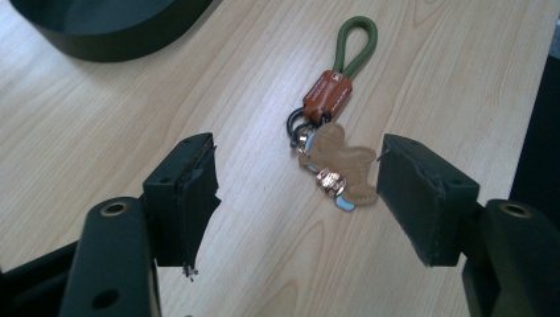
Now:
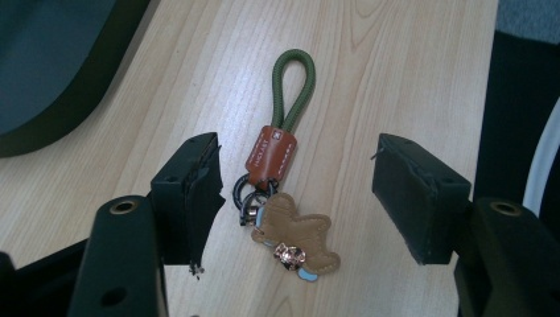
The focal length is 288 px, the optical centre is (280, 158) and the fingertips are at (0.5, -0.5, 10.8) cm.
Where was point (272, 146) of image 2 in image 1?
[331, 86]
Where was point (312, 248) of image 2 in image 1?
[353, 178]
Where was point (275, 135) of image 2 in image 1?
[334, 78]
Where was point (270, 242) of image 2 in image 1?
[314, 167]
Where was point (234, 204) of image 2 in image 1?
[286, 131]
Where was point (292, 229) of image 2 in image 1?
[338, 157]
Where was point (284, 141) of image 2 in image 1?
[342, 85]
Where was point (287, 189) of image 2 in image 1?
[339, 123]
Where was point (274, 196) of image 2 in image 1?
[326, 125]
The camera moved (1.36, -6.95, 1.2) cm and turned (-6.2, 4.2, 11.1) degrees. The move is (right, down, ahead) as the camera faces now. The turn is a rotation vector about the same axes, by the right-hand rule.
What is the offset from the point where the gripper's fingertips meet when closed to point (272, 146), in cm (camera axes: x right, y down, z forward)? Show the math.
In image 1: (331, 86)
Lens distortion: small
With the camera's turn undone = (331, 86) rotated by (6.2, -4.2, -11.1) degrees = (293, 46)
Disparity in y = 46 - 146 = -100 px
Pixels from centre = 46 - 158 = -112 px
Depth = (focal length * move down - pixels from centre * move ahead) / disparity = (288 * (-6.95) - (-112) * 1.2) / (-100) = (-2001.6 - (-134.4)) / (-100) = -1867.2 / (-100) = 18.7 cm
Right of the camera = (x - centre x) * depth / focal length = (272 - 280) * 18.7 / 288 = -0.5 cm
Down from the camera = (y - centre y) * depth / focal length = (146 - 158) * 18.7 / 288 = -0.8 cm
From the fingertips = (right, down, depth) - fingertips = (-0.5, -0.8, 18.7) - (0.5, -0.5, 10.8) = (-1.0, -0.3, 7.9) cm
Would closing now pinch that exact spot? no
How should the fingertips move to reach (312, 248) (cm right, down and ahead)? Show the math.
In image 1: (353, 178)
Lens distortion: small
With the camera's turn undone = (353, 178) rotated by (6.2, -4.2, -11.1) degrees = (331, 135)
Disparity in y = 135 - 248 = -113 px
Pixels from centre = 135 - 158 = -23 px
Depth = (focal length * move down - pixels from centre * move ahead) / disparity = (288 * (-6.95) - (-23) * 1.2) / (-113) = (-2001.6 - (-27.6)) / (-113) = -1974 / (-113) = 17.5 cm
Right of the camera = (x - centre x) * depth / focal length = (312 - 280) * 17.5 / 288 = 1.9 cm
Down from the camera = (y - centre y) * depth / focal length = (248 - 158) * 17.5 / 288 = 5.5 cm
From the fingertips = (right, down, depth) - fingertips = (1.9, 5.5, 17.5) - (0.5, -0.5, 10.8) = (1.4, 6.0, 6.7) cm
Would closing now pinch that exact spot? no
